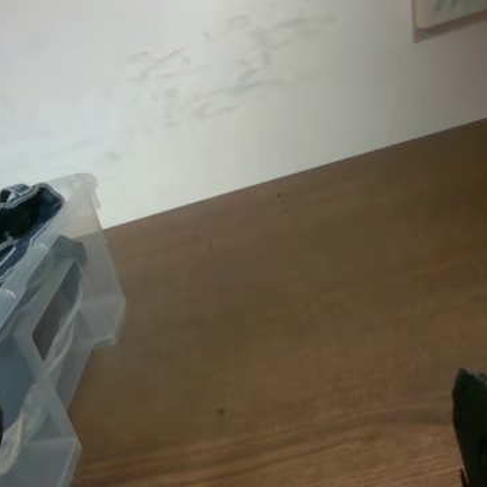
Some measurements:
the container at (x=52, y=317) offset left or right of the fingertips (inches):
left 4.6
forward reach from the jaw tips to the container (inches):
7.9
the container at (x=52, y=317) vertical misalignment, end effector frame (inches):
down 4.5
